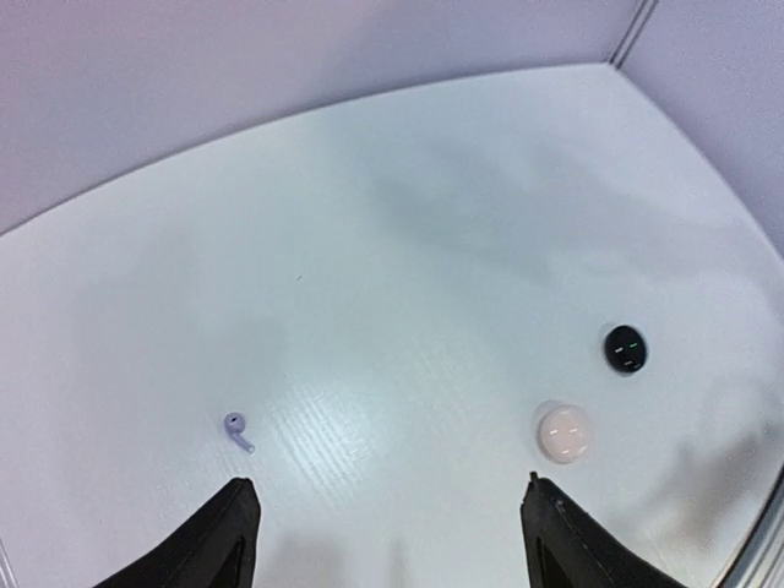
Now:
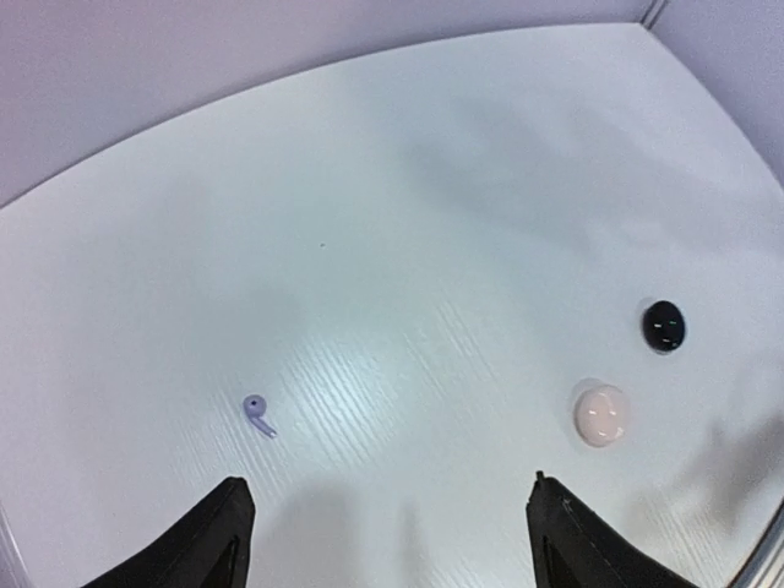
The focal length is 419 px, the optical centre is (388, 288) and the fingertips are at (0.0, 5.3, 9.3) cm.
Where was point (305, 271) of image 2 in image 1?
[284, 303]
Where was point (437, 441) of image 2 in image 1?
[408, 460]
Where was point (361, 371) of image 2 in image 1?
[335, 394]
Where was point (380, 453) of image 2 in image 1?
[353, 470]
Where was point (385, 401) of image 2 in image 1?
[358, 422]
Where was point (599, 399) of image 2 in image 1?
[560, 418]
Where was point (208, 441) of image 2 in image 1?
[192, 456]
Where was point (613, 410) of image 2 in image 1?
[574, 429]
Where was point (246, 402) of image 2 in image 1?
[227, 419]
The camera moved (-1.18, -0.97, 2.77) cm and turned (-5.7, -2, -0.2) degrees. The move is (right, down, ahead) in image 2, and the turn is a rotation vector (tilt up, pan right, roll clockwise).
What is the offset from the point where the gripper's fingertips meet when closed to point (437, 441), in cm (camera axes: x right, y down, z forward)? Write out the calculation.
Match in image 1: (408, 460)
Lens distortion: too large to triangulate
Estimated depth ≈ 28.3 cm
Right of the camera ≈ 3.5 cm
Down from the camera ≈ 10.9 cm
From the fingertips = (right, down, depth) − fingertips = (3.5, 10.9, 28.3) − (0.0, 5.3, 9.3) = (3.5, 5.6, 19.0) cm
Would the fingertips close on that exact spot? no
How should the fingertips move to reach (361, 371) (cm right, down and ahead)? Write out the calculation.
Match in image 1: (335, 394)
Lens distortion: too large to triangulate
Estimated depth ≈ 29.5 cm
Right of the camera ≈ -1.9 cm
Down from the camera ≈ 6.0 cm
From the fingertips = (right, down, depth) − fingertips = (-1.9, 6.0, 29.5) − (0.0, 5.3, 9.3) = (-1.9, 0.7, 20.2) cm
Would the fingertips close on that exact spot? no
